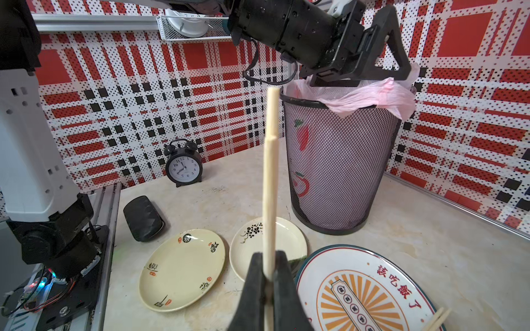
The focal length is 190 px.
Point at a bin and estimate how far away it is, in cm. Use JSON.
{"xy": [341, 172], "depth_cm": 33.0}
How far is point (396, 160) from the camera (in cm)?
59.5
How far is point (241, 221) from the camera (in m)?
0.452
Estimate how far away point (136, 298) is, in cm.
31.7
